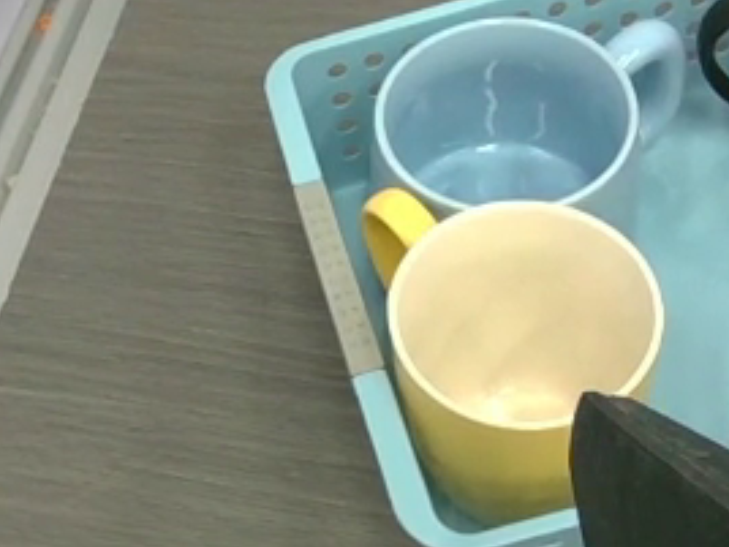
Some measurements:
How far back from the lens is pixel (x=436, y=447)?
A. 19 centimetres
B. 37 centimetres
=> B
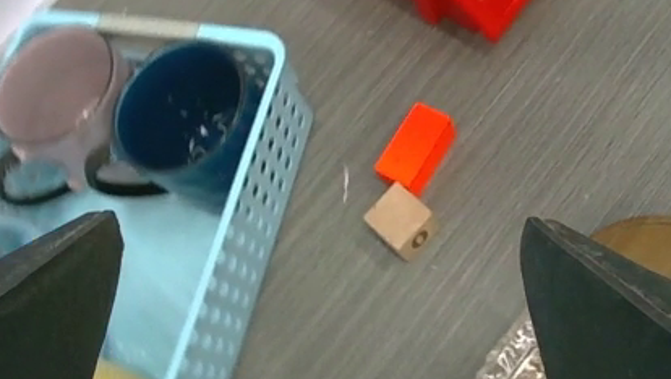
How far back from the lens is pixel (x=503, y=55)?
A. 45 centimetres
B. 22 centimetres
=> A
